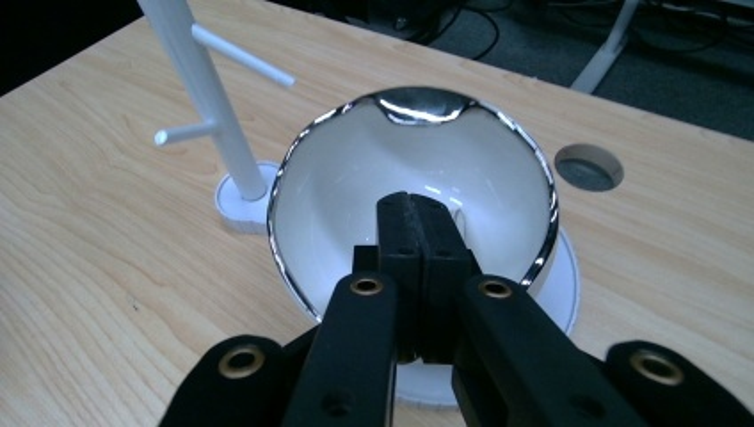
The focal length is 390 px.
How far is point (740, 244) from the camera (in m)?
0.247
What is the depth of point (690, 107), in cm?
124.4
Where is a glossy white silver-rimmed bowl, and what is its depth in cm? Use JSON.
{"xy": [415, 139], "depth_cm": 22.0}
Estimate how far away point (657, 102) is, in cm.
126.7
